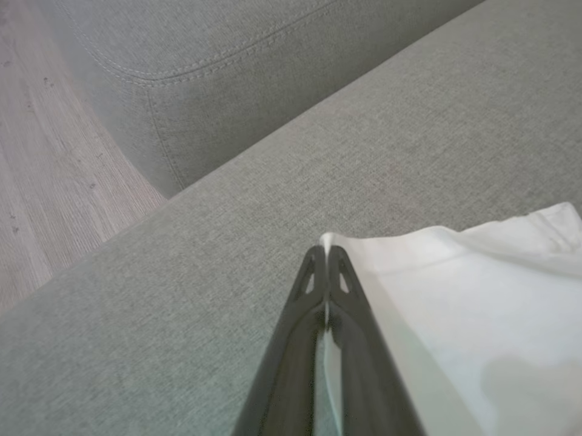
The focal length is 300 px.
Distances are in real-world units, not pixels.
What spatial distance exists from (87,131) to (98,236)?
0.25 metres

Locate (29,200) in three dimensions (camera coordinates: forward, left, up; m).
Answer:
(0.607, 0.499, 0.034)

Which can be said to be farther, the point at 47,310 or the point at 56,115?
the point at 56,115

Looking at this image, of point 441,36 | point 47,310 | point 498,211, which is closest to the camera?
point 498,211

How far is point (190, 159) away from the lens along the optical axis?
285 millimetres

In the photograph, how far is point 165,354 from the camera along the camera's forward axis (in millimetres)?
127

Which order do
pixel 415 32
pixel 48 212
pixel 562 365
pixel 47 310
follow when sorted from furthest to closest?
pixel 48 212 → pixel 415 32 → pixel 47 310 → pixel 562 365

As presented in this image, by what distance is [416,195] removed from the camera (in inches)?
5.42

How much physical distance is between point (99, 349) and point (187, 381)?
0.153ft

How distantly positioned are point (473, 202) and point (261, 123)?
20.5cm

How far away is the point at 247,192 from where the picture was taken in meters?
0.17

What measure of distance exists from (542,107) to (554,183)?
5.0cm

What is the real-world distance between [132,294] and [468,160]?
0.581ft

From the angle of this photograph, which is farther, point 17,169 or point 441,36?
point 17,169

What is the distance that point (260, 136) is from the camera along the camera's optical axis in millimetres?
287

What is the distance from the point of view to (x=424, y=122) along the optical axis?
0.519 ft

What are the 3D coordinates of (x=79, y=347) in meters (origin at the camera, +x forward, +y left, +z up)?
(0.139, 0.095, -0.059)

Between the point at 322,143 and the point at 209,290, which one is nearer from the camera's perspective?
the point at 209,290

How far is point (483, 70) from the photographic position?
16.8 centimetres

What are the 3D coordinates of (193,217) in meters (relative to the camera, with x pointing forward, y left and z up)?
(0.164, 0.051, 0.000)

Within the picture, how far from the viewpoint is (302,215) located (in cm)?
14.6

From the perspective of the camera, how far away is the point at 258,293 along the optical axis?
0.430 feet

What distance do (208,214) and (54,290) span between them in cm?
9.1
